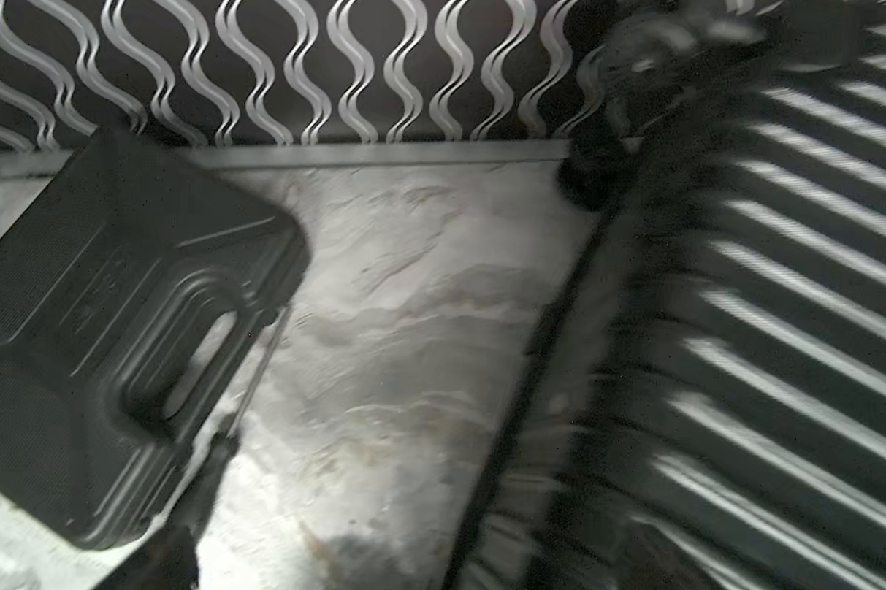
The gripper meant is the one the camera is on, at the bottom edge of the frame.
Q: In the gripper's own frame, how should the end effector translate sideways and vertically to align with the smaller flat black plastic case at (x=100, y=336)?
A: Left 7.9 in; down 3.2 in
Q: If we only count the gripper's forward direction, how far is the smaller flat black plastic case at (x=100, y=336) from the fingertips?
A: 8.1 in
